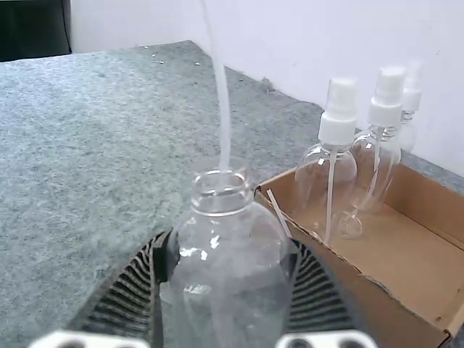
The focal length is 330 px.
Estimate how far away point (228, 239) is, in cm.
10.7
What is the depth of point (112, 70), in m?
0.56
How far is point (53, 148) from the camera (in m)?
0.36
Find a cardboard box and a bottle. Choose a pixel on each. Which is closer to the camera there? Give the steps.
Cardboard box: at (402, 271), depth ≈ 27.9 cm
Bottle: at (326, 172), depth ≈ 23.2 cm
Depths: 23.2 < 27.9
Closer to the camera: bottle
